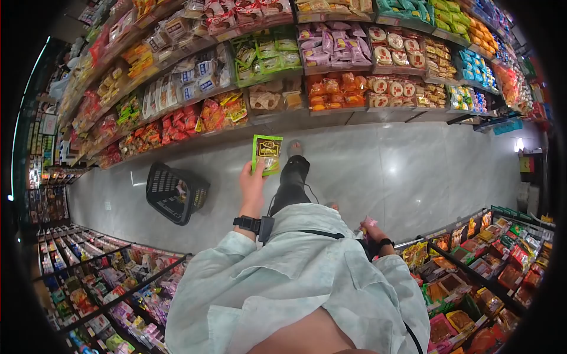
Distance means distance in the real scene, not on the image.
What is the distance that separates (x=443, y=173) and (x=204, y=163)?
217.8cm

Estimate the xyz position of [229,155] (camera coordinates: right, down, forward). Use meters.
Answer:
(-0.468, -0.184, 1.510)

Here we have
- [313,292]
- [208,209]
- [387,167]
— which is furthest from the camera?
[208,209]

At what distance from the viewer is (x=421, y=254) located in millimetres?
1064

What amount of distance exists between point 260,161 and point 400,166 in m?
1.288

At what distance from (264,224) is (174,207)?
1318mm

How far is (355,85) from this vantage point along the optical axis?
2.264ft

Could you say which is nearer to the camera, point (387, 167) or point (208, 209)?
point (387, 167)

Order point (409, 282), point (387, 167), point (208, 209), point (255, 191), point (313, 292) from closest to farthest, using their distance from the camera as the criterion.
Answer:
point (313, 292) < point (409, 282) < point (255, 191) < point (387, 167) < point (208, 209)

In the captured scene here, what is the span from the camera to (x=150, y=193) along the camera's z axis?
127.3 cm

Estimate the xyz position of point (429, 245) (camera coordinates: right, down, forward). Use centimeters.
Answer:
(120.9, 57.0, 105.6)

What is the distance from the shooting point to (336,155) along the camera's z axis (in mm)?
1393

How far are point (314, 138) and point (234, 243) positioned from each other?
3.812 ft

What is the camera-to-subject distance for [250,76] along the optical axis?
68.1 cm

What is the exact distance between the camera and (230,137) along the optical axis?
1299 millimetres

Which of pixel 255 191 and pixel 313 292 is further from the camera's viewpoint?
pixel 255 191

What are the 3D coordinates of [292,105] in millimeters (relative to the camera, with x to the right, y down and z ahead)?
(44, -366, 890)

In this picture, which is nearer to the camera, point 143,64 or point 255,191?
point 255,191

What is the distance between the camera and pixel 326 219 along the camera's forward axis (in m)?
0.556

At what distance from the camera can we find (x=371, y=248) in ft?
1.850

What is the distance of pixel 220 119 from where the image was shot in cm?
87.7

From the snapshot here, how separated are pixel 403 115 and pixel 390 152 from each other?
0.337 m

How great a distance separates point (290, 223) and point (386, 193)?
1.134m
